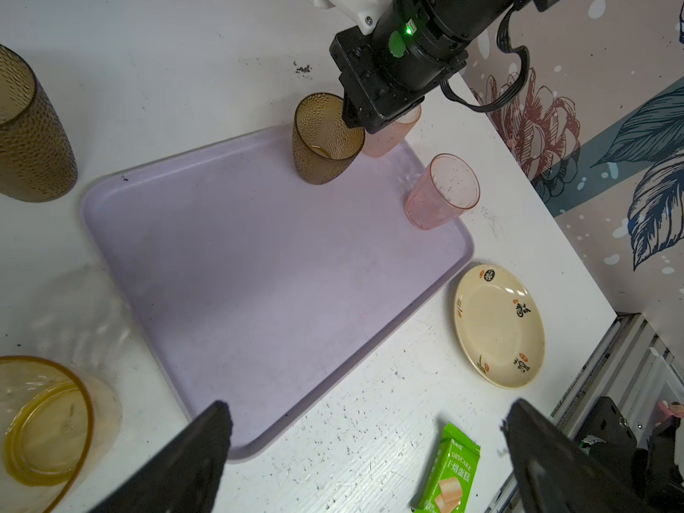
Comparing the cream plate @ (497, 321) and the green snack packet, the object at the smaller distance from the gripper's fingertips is the green snack packet.
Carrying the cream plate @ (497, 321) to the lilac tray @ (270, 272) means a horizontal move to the left in the frame.
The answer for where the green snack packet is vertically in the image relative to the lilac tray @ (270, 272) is down.
